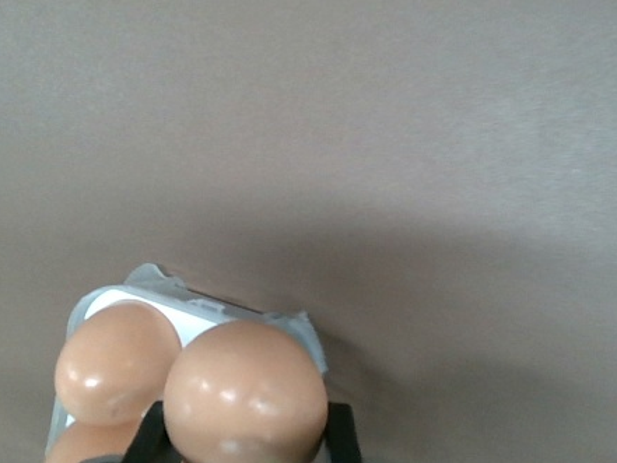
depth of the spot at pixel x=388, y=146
~21.5 cm

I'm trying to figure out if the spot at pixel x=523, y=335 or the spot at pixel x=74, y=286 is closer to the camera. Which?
the spot at pixel x=523, y=335

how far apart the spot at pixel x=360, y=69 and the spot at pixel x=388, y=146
~3.3 cm

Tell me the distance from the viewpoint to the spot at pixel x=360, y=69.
~21.6 cm

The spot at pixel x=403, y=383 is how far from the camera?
~21.8 cm

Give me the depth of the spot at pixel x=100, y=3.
~24.5 cm

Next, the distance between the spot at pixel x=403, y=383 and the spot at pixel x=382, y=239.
~5.9 cm

